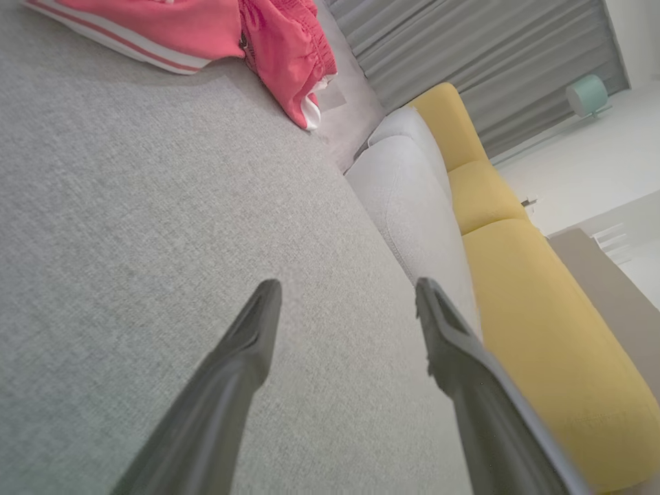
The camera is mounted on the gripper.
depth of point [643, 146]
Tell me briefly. Point [643, 146] has a depth from the camera of 2.008 m.
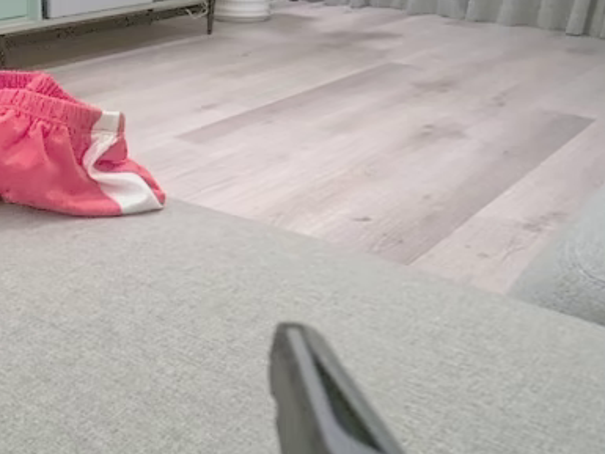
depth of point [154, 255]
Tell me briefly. Point [154, 255] has a depth from the camera of 0.437 m.
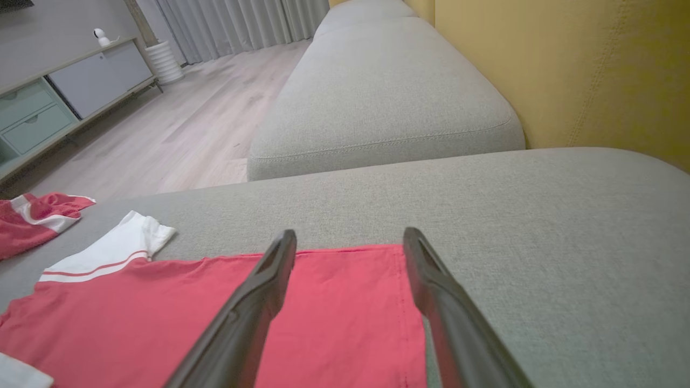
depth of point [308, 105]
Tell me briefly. Point [308, 105] has a depth from the camera of 0.593 m.
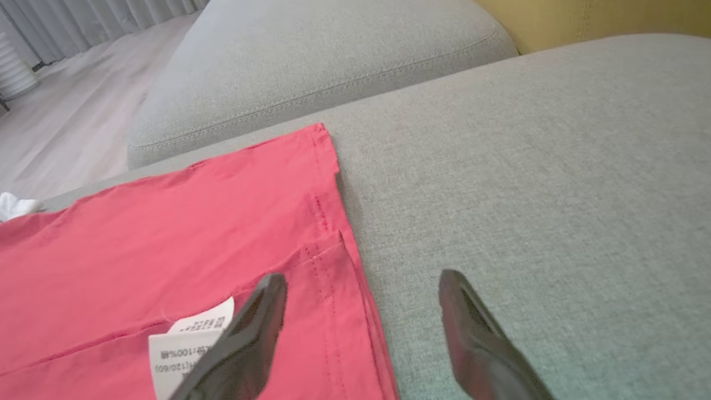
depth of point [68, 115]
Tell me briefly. Point [68, 115] has a depth from the camera of 1.972 m.
